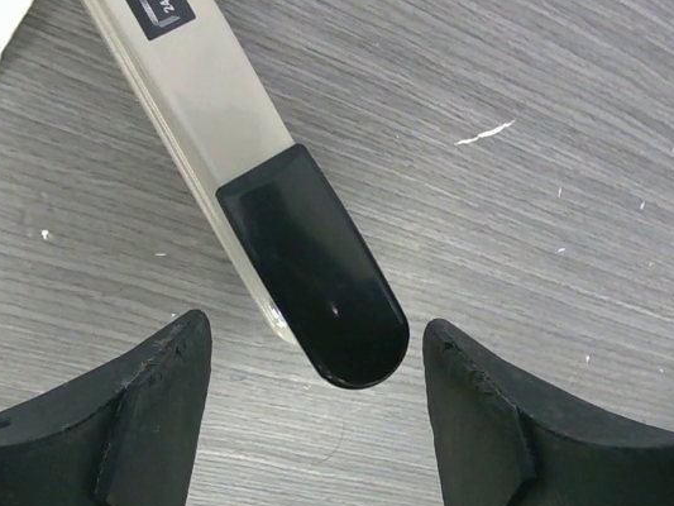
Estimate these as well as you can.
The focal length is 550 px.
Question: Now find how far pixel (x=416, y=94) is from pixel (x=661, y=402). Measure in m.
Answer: About 0.193 meters

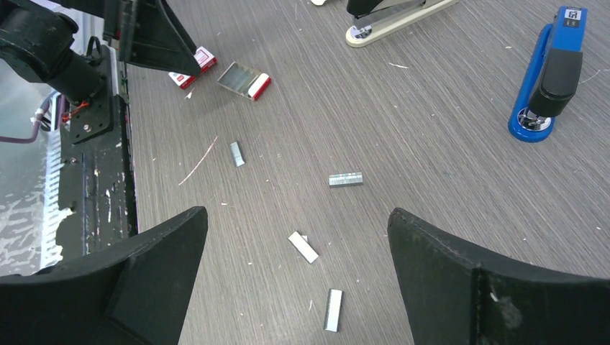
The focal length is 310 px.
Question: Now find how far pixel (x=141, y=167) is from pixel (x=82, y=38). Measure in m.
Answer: About 0.353 meters

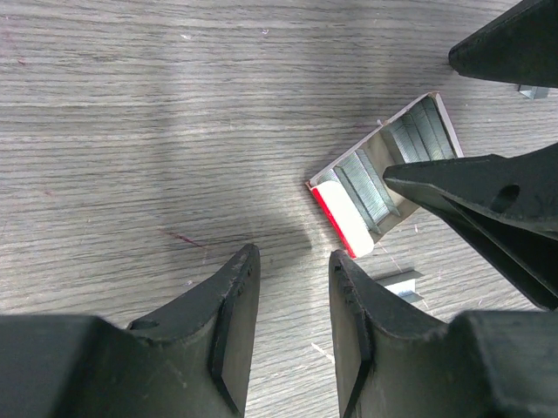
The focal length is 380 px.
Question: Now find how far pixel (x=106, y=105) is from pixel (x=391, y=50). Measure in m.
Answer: About 0.114 meters

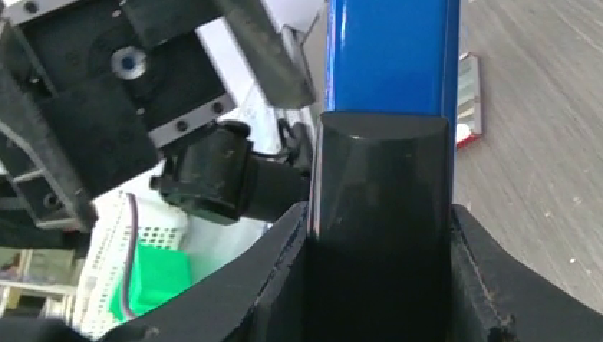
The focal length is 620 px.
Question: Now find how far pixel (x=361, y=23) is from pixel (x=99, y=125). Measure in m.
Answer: About 0.208 meters

